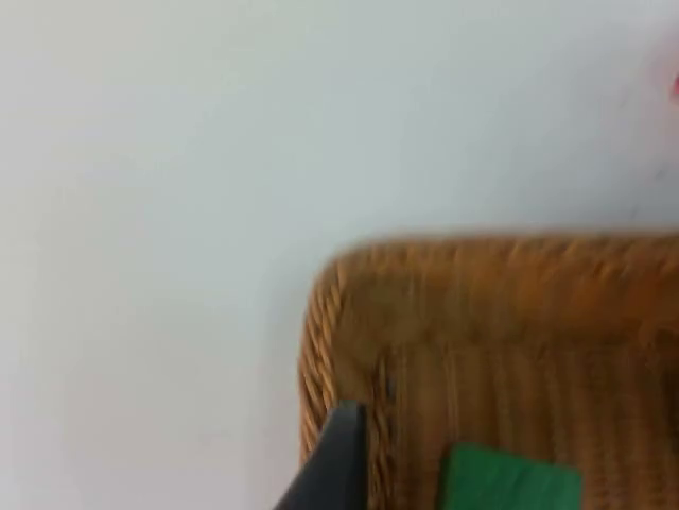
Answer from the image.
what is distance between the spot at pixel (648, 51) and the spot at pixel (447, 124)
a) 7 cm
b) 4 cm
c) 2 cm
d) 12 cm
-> d
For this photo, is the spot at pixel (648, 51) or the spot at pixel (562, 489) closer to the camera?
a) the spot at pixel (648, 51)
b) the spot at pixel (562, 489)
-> b
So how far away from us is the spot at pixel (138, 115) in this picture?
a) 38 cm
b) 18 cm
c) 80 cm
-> a
